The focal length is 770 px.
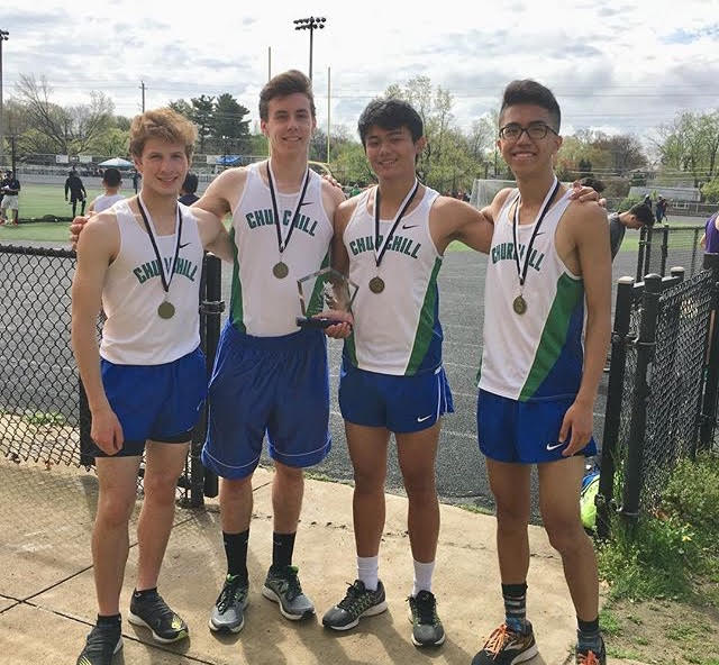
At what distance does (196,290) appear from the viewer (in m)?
3.21

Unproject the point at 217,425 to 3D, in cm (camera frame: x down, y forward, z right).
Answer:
(41, 344, -63)

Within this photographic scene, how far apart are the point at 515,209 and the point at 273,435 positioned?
1.45m

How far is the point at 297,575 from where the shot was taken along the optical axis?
3727 mm

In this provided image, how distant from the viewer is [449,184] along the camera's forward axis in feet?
204

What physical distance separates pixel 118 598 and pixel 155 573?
26 centimetres

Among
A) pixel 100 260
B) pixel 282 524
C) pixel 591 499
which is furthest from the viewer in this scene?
pixel 591 499

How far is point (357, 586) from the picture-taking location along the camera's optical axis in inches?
138

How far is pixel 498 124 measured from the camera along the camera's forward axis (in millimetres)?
3021

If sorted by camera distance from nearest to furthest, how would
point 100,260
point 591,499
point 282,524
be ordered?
point 100,260 < point 282,524 < point 591,499

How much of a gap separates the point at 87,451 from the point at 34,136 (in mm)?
80347

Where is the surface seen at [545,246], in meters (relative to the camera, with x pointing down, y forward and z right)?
(-0.32, 2.89, 0.70)

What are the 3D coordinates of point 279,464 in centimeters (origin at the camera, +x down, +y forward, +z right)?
(61, 358, -37)

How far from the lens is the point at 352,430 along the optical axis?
3.41 m

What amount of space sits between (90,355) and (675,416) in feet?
11.6

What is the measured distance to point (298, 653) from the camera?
3207 millimetres

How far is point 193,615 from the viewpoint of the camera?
11.4 ft

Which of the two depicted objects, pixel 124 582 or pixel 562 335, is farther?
pixel 124 582

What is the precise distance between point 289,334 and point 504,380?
38.1 inches

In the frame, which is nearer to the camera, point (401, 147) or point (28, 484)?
point (401, 147)

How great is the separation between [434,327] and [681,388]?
2.24m

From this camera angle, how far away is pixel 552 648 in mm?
3271

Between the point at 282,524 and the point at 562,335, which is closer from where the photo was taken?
the point at 562,335
